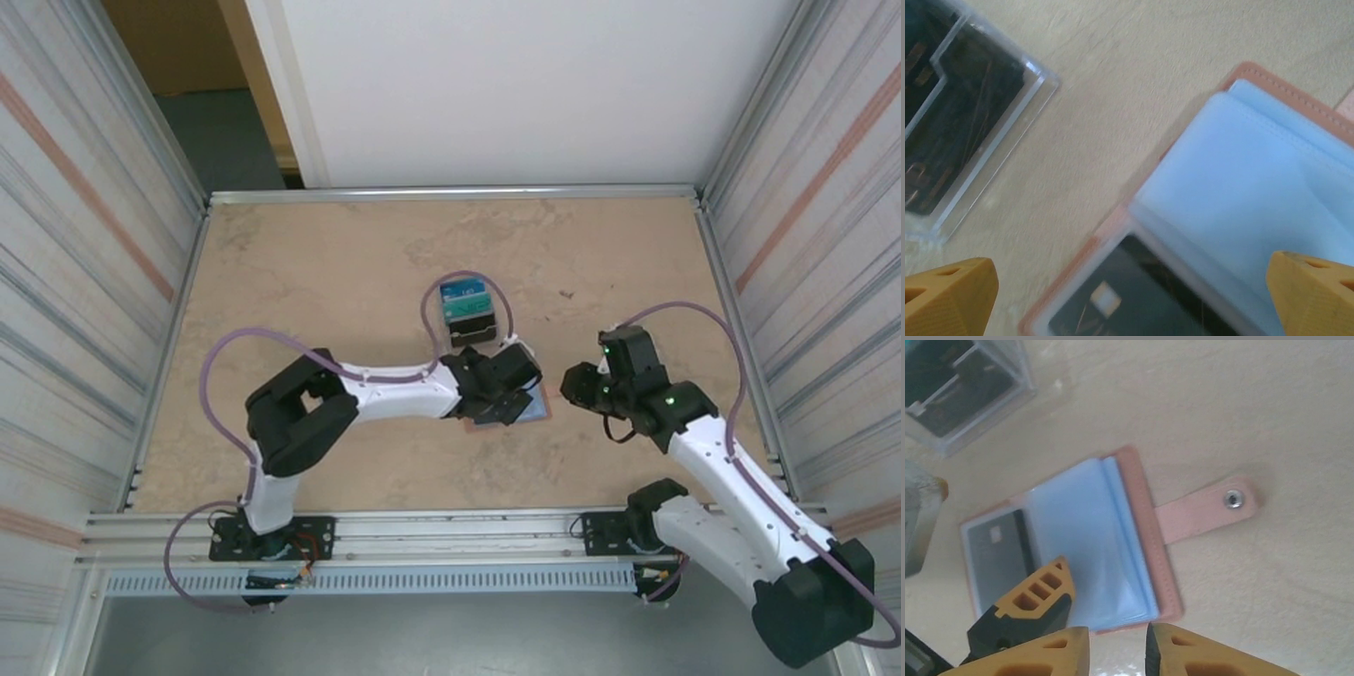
<question>Give me the range from the camera to the dark card at column 1002, row 549.</question>
<answer>25.5 centimetres.</answer>
<question>Which side of the fingers is the dark card at column 1002, row 549 on, and how far over?</question>
<answer>8.6 centimetres to the left.</answer>
